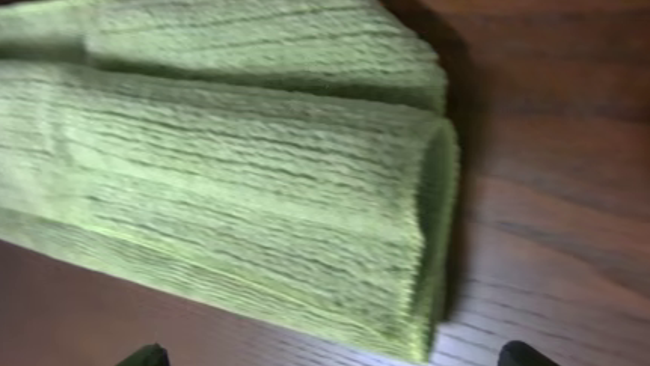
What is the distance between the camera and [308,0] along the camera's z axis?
6.37 inches

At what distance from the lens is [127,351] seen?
0.252m

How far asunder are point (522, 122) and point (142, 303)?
19.2cm

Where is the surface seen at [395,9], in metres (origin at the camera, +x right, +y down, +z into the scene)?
(0.022, -0.053, 0.152)

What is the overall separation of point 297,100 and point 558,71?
75 millimetres

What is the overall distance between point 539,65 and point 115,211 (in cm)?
16.6

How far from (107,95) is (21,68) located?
0.060 meters

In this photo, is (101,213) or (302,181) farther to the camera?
(101,213)

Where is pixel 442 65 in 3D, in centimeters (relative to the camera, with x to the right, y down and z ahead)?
(3.5, -3.5, 14.8)

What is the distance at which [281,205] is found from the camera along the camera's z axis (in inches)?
6.07

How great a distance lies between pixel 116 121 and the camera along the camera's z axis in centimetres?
18.1

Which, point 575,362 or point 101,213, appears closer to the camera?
point 575,362

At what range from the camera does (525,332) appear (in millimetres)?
149

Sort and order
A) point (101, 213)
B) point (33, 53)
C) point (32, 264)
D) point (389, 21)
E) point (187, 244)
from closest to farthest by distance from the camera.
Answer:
point (389, 21) → point (187, 244) → point (101, 213) → point (33, 53) → point (32, 264)

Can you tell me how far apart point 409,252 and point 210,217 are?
7.5cm

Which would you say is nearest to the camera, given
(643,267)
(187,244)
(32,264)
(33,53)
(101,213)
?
(643,267)

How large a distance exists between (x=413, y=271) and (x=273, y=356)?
0.293 feet

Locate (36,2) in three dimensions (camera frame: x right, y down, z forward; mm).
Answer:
(-132, -83, 227)

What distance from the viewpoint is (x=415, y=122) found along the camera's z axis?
0.134 meters

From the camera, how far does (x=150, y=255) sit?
204 mm

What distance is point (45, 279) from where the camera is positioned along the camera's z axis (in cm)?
27.8

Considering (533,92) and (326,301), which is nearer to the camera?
(533,92)

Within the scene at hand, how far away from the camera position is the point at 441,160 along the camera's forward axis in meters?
0.137
